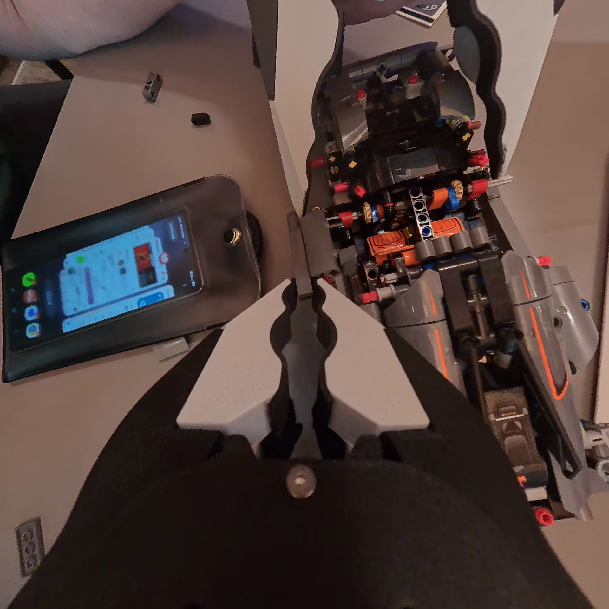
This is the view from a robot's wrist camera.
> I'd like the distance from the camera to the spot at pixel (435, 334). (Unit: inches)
4.3 in or so.
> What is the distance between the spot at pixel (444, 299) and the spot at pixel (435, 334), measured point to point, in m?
Straight line: 0.016 m.
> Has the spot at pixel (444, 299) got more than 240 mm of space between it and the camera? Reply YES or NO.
NO
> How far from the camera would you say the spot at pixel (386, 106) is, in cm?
Around 15.8 cm.
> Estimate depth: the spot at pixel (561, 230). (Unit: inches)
6.5 in from the camera.
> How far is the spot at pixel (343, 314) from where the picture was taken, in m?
Roughly 0.103 m.
